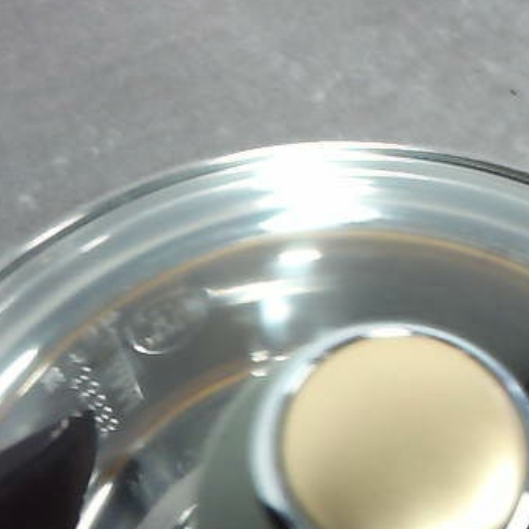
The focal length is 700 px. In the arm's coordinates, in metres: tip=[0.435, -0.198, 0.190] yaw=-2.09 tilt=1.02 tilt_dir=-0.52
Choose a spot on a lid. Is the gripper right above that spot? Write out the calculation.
Lid: pixel (294, 271)
Where the gripper would land: (334, 429)
Gap right in the picture ≈ -0.012 m
Gap up in the picture ≈ 0.076 m
Picture right, in the arm's axes = (cos(yaw), sin(yaw)) = (cos(-2.09), sin(-2.09)) = (-0.496, -0.868)
Picture up, in the arm's axes = (-sin(yaw), cos(yaw)) = (0.868, -0.496)
Move = gap right × picture right + gap up × picture up = -0.012 × (-0.496, -0.868) + 0.076 × (0.868, -0.496) = (0.072, -0.027) m
Goal = tip + move = (0.435, -0.198) + (0.072, -0.027) = (0.507, -0.225) m
Distance to move = √(0.072² + (-0.027)²) = 0.077 m
Lined up (within 0.02 m)? 0.077 ≥ 0.02, so no
